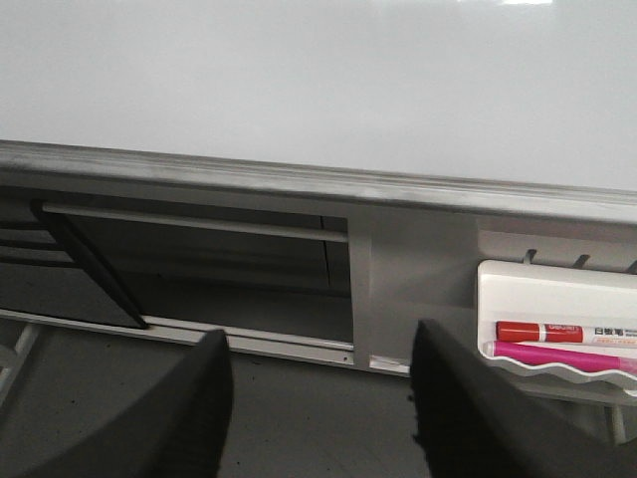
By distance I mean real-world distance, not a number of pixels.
Any idea how far pixel 454,379 is from pixel 345,79? Around 8.8 inches
Compare the depth of pixel 447,448 and pixel 21,381; which is closer to the camera? Pixel 447,448
Say which is nearer to the lens: pixel 454,379 or pixel 470,245. Pixel 454,379
When you look at this picture and think about how far things are from the camera, which would you say is nearer, pixel 397,291 or pixel 345,79? Pixel 345,79
what is distance of pixel 417,91 to the camera Around 10.7 inches
how far is pixel 417,91 from pixel 447,448 in real life Around 8.6 inches
